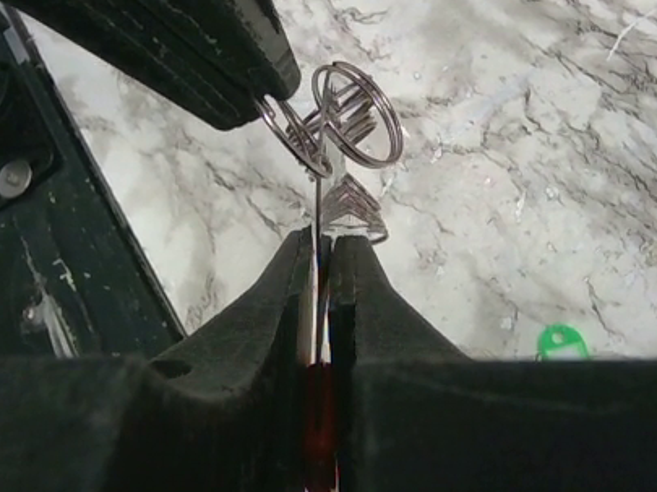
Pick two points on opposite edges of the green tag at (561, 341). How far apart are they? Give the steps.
Physical size ≈ 2.2 cm
Opposite edges: (537, 343), (582, 340)
Size in the image = √((582 − 537)² + (343 − 340)²) = 45 px
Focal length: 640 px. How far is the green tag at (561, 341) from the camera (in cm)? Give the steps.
Distance from the camera = focal length × physical size / size in the image = 640 × 2.2 / 45 = 31.3 cm
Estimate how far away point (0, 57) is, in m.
0.50
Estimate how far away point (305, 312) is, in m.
0.10
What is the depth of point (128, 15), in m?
0.08
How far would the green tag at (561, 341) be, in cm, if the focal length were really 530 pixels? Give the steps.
Distance from the camera = focal length × physical size / size in the image = 530 × 2.2 / 45 = 25.9 cm
